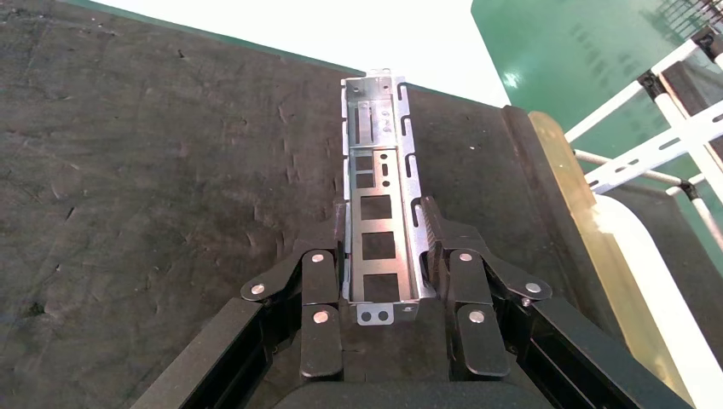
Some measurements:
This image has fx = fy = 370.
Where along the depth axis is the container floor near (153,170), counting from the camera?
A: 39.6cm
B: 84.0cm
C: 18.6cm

C

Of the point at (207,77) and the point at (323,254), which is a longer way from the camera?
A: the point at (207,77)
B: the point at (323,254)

A

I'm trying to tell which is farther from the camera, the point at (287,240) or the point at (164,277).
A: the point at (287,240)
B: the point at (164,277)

A

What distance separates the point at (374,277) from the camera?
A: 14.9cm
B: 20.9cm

A

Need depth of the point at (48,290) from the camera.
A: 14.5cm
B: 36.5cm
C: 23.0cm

A

